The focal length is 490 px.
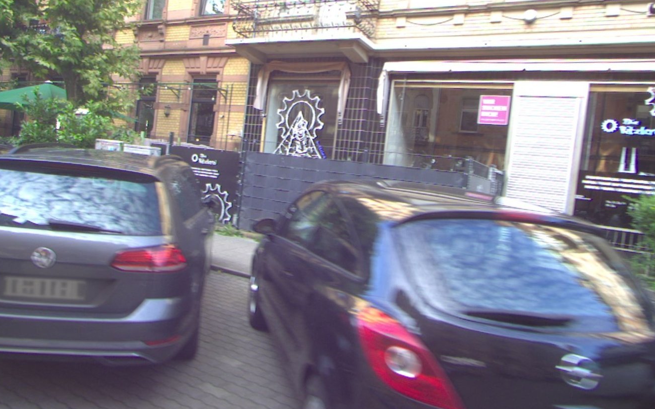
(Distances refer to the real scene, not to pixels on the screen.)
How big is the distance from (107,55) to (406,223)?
526 inches

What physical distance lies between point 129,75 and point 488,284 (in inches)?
499

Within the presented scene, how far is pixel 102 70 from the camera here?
12309 mm

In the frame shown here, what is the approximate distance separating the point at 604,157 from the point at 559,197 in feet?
16.9

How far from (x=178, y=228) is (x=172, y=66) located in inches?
517

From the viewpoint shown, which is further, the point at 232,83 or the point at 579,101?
the point at 232,83

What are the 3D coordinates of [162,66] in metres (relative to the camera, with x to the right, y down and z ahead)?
(-5.18, -4.17, 14.96)

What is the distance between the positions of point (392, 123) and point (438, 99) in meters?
4.21

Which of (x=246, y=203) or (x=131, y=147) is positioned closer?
(x=246, y=203)

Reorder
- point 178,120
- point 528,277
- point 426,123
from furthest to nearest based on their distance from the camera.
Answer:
1. point 426,123
2. point 178,120
3. point 528,277

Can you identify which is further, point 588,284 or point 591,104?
point 591,104

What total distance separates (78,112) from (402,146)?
26.2ft

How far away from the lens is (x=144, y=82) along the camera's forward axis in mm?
15547

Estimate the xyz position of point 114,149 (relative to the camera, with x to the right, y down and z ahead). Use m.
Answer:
(-4.52, -1.13, 10.12)

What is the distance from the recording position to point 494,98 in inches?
429

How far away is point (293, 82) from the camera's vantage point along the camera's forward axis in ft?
41.9

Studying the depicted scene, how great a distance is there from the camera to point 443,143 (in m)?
16.1

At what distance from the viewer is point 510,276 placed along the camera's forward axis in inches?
89.4

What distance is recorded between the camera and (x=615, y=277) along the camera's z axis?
2.35m

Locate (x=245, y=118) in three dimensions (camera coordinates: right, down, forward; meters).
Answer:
(-2.27, -2.28, 13.43)

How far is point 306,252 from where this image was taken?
3.04 meters

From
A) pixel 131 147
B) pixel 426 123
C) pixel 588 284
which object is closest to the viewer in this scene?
pixel 588 284

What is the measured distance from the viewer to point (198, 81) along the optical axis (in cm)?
1462
